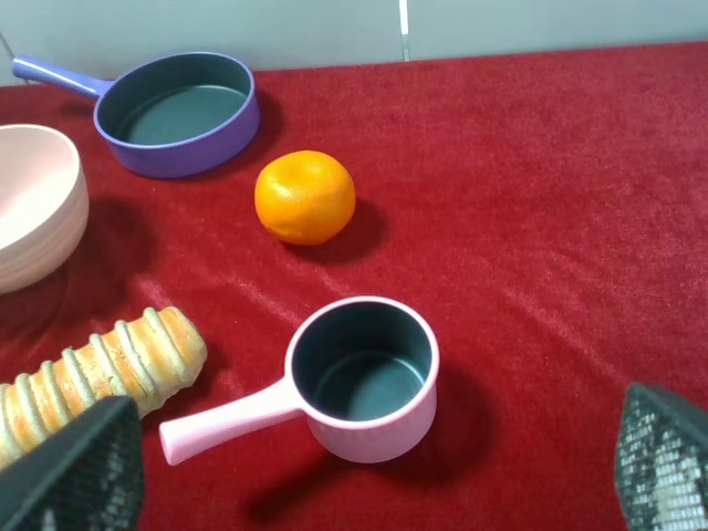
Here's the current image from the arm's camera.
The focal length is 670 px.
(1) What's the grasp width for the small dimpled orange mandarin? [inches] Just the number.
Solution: 2.9
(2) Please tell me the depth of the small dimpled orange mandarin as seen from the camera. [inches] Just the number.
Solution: 18.4
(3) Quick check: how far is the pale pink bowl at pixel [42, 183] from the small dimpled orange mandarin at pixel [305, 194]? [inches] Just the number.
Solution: 9.2
